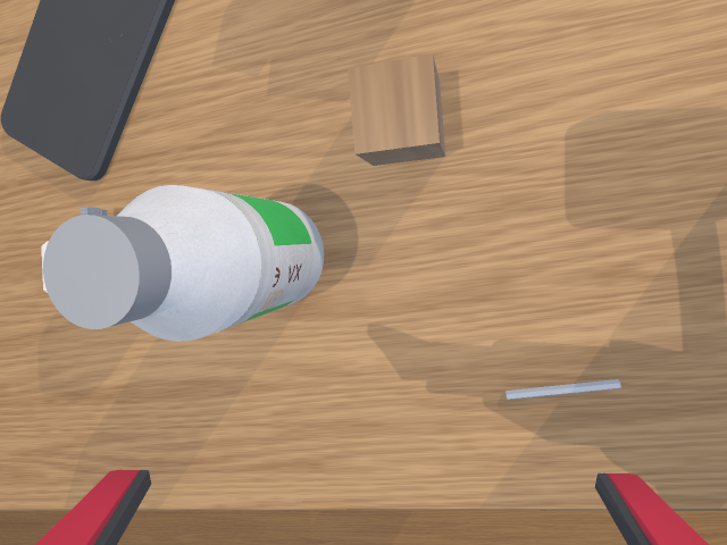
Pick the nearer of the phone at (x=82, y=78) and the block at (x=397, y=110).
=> block
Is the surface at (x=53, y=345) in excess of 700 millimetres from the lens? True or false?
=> False.
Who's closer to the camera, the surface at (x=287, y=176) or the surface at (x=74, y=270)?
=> surface at (x=74, y=270)
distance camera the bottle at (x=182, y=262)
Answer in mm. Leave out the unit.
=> 135
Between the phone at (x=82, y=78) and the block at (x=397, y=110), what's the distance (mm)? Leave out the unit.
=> 172
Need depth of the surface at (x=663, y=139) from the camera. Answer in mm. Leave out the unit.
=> 189
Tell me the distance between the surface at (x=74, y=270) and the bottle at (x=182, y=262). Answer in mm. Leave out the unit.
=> 27
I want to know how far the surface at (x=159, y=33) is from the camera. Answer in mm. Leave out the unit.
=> 235
